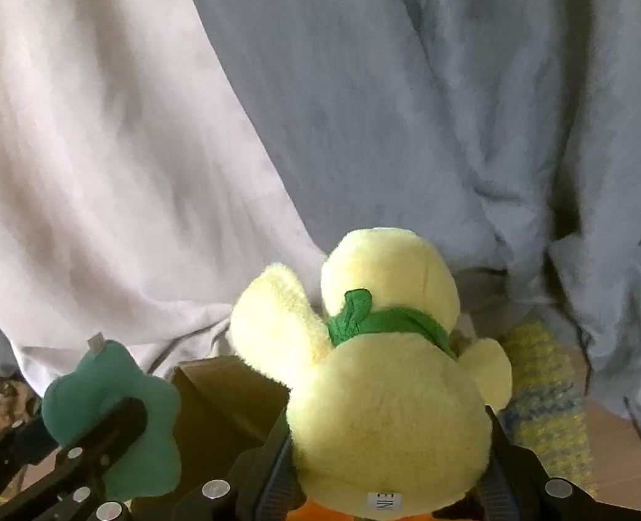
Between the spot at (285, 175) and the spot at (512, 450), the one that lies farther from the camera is the spot at (285, 175).
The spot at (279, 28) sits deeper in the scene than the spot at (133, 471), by 8.5 cm.
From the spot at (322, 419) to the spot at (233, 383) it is 22.5 cm.
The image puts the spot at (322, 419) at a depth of 9.3 cm.
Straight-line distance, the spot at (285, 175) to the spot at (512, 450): 32.0 cm.
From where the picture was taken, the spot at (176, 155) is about 32.1 cm away.
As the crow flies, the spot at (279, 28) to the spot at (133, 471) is 26.7 cm.
